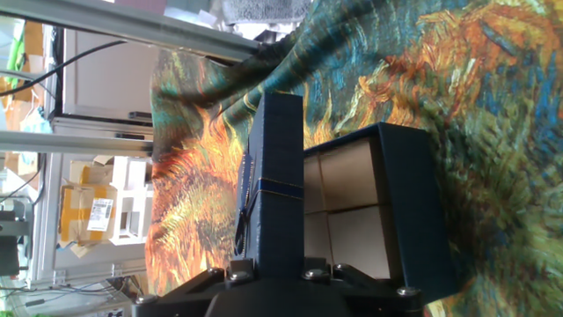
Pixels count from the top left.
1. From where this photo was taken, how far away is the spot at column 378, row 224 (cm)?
32.9 centimetres
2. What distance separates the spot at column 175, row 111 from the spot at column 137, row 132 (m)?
1.286 metres
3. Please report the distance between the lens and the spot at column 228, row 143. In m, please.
0.618 metres
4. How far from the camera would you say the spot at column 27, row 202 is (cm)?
182.0 centimetres
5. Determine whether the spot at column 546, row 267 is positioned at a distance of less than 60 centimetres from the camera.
yes
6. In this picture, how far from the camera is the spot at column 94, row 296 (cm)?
279.5 centimetres
